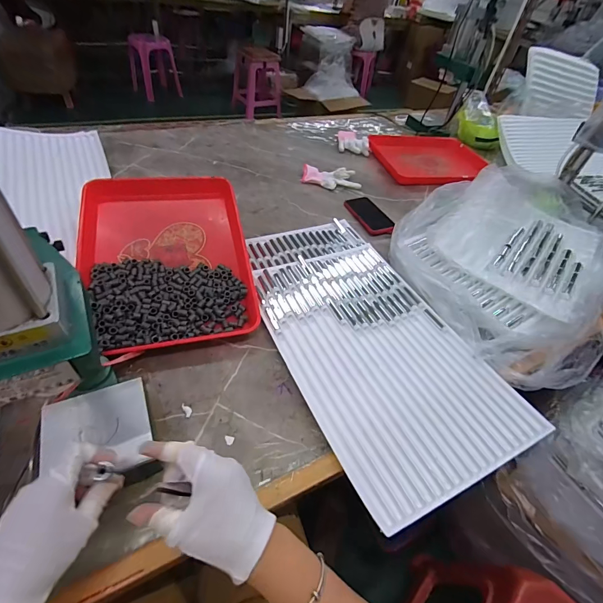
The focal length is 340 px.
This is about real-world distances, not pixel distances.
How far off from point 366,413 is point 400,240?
0.446 metres

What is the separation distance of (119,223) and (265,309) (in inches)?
14.00

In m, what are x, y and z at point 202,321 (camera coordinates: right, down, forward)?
(-0.176, 0.035, 0.605)

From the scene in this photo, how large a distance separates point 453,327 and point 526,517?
0.402 meters

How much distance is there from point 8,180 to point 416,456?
3.096 ft

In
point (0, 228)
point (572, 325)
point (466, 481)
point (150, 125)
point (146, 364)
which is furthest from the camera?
point (150, 125)

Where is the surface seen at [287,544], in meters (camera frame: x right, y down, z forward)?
(-0.013, 0.232, 0.325)

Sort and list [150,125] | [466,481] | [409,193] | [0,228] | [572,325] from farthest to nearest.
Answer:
1. [150,125]
2. [409,193]
3. [572,325]
4. [466,481]
5. [0,228]

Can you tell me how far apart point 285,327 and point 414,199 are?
0.666 metres

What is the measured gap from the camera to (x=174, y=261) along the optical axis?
672mm

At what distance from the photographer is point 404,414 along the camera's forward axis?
52.5 cm

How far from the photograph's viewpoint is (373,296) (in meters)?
0.694

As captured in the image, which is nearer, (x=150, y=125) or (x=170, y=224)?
(x=170, y=224)

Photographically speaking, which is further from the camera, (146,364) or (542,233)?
(542,233)

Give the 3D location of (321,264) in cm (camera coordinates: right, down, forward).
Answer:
(4.3, -8.0, 73.8)

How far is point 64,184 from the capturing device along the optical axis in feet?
2.558

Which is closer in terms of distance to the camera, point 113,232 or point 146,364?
point 146,364

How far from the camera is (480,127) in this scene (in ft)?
4.542

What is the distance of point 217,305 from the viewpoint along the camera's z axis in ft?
2.046

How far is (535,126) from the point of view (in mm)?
1251

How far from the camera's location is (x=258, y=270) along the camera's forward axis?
70.4cm

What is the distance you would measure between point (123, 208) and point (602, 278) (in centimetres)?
107.9

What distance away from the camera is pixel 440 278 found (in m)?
0.695
